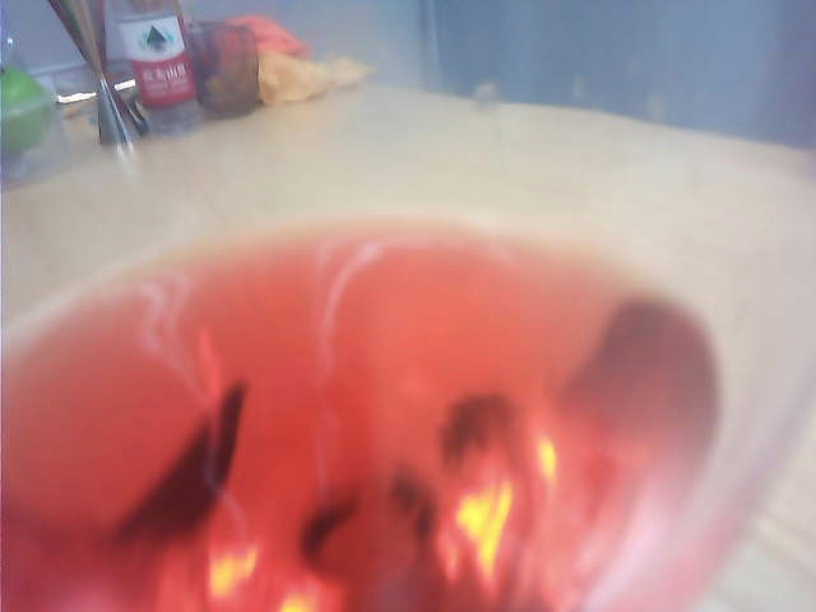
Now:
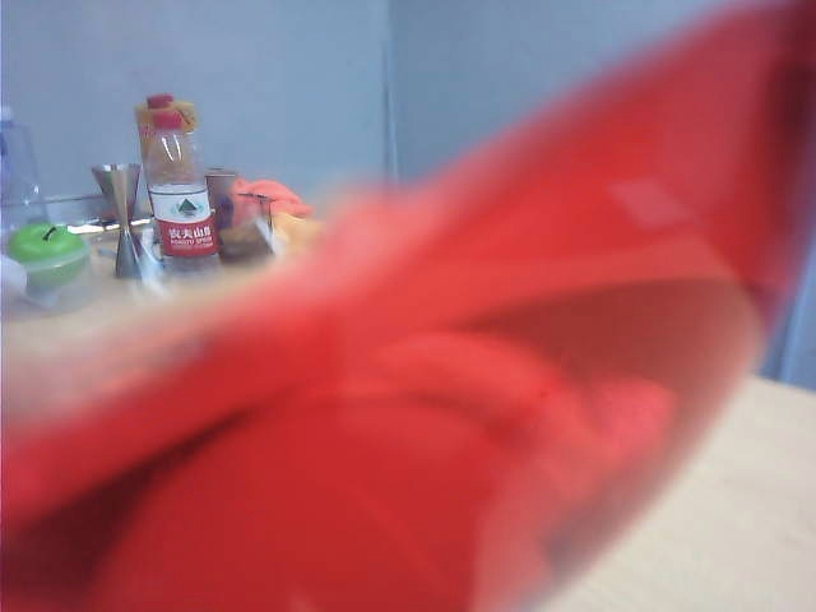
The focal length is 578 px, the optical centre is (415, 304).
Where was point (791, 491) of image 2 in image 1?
out of view
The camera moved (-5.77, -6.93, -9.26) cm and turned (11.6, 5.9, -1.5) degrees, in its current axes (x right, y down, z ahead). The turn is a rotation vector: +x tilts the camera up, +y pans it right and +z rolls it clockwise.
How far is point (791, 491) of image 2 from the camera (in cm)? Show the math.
Same point in image 1: out of view, so can't triangulate
Estimated depth ≈ 39.9 cm
